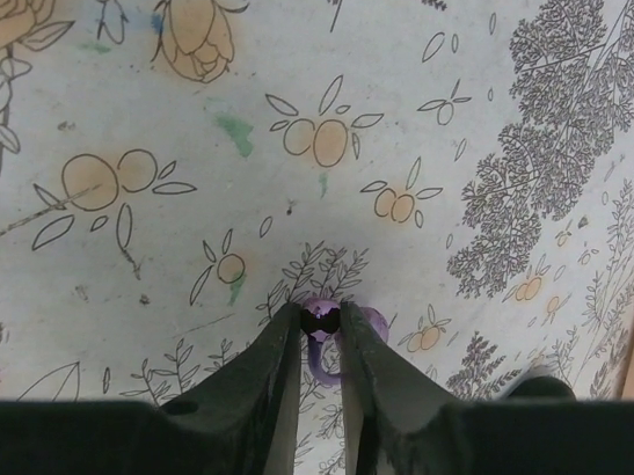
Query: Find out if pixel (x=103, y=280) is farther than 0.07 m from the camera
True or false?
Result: True.
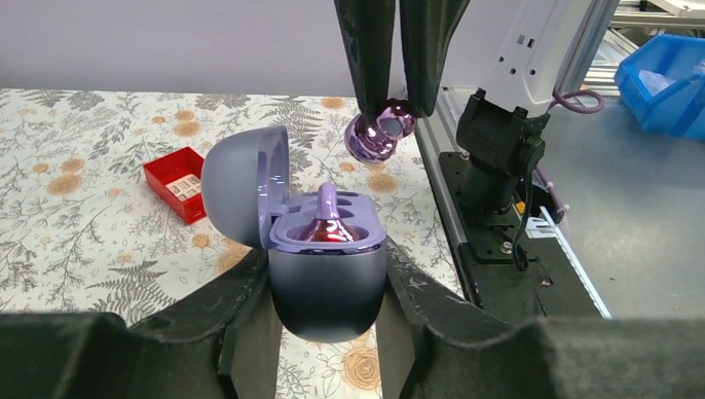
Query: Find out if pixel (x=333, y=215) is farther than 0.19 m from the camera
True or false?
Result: False.
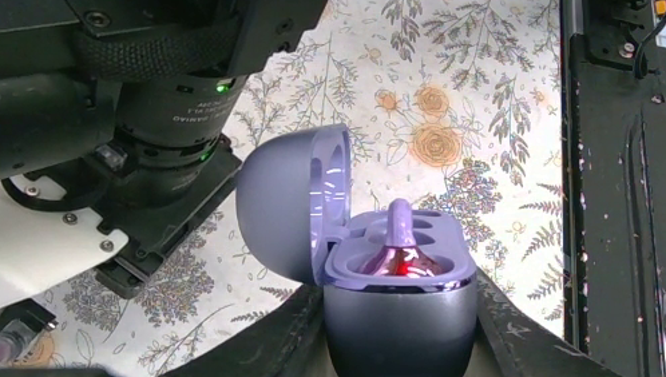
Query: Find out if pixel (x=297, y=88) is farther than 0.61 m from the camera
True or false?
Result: False.
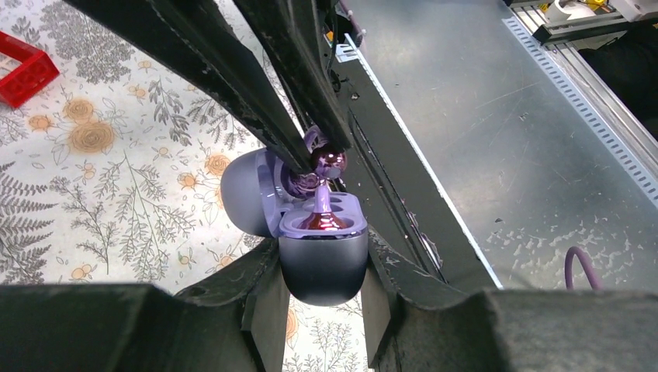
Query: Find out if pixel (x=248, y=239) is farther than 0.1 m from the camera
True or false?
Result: True.
